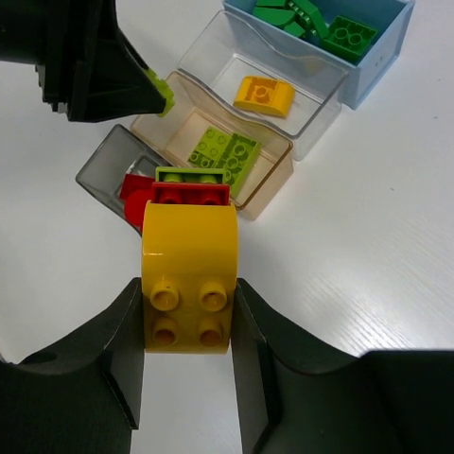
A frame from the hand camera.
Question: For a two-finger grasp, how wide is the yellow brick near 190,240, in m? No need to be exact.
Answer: around 0.03 metres

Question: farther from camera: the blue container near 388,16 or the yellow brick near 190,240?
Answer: the blue container

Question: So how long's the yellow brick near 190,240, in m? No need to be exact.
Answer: around 0.05 metres

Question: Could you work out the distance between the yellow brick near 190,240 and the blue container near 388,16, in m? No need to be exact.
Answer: around 0.36 metres

